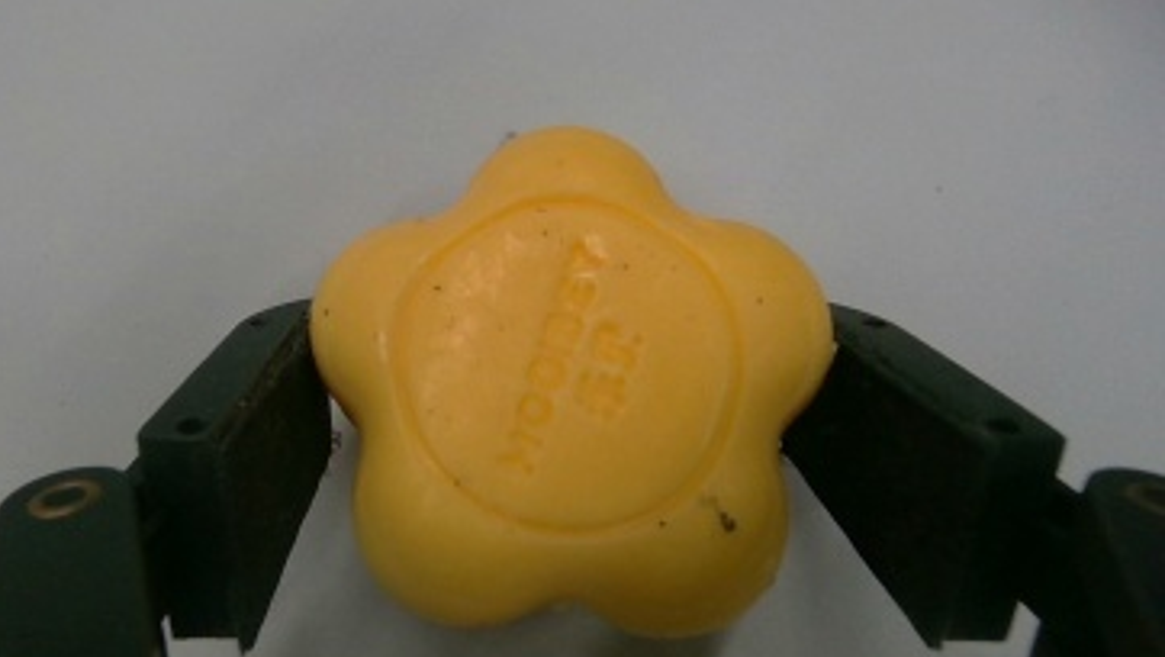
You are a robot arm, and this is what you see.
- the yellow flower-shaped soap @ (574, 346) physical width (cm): 5.4
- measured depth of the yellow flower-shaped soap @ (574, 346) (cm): 7.3
